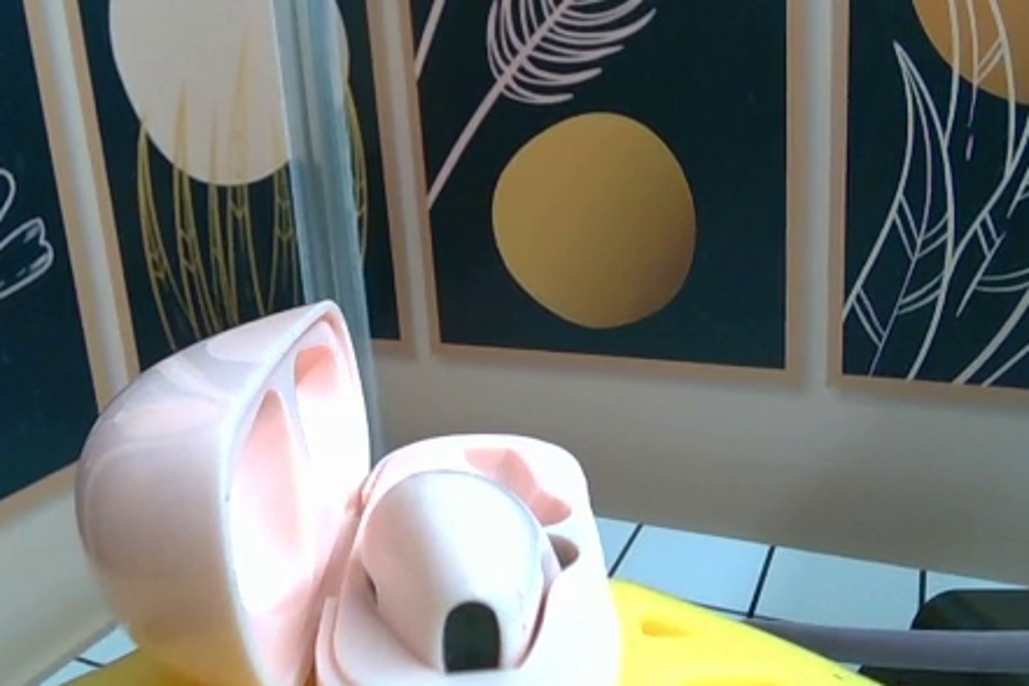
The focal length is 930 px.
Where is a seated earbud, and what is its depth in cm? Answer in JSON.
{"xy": [456, 554], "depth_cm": 6.2}
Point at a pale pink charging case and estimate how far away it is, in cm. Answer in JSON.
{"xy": [227, 484], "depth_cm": 6.1}
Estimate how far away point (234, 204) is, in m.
0.782
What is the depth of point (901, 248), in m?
0.664
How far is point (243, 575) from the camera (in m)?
0.063
